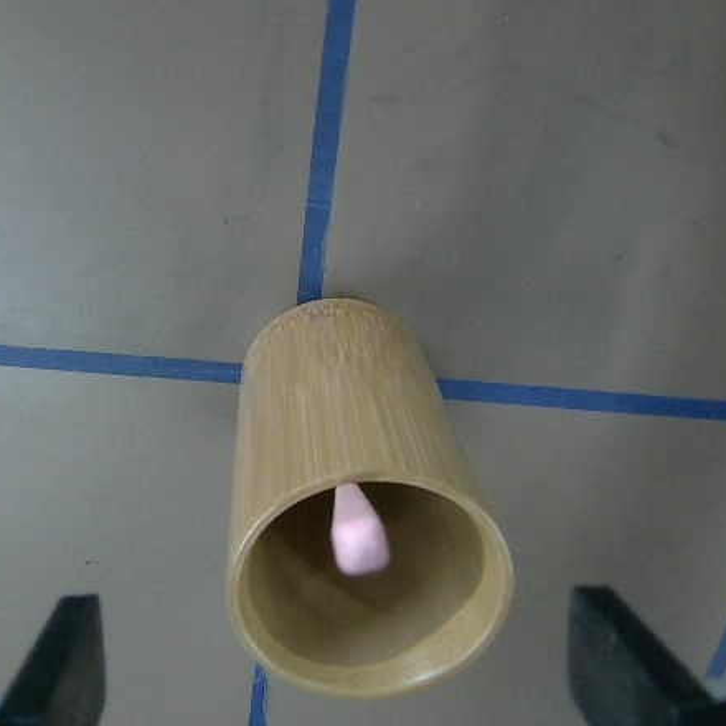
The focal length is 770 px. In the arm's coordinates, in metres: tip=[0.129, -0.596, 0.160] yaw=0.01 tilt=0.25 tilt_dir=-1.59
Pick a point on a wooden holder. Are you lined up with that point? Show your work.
Wooden holder: at (342, 403)
Going straight down, the gripper lands at: (317, 474)
Error right in the image: about 0.009 m
Error up in the image: about 0.005 m
Image right, in the arm's axes = (cos(yaw), sin(yaw)) = (cos(0.01), sin(0.01)) = (1.000, 0.010)
Image up, in the arm's axes = (-sin(yaw), cos(yaw)) = (-0.010, 1.000)
Move = error right * image right + error up * image up = 0.009 * (1.000, 0.010) + 0.005 * (-0.010, 1.000) = (0.009, 0.005) m
Goal = tip + move = (0.129, -0.596) + (0.009, 0.005) = (0.138, -0.591) m
Distance to move = sqrt(0.009^2 + 0.005^2) = 0.010 m
Lined up (within 0.02 m)? 0.010 < 0.02, so yes
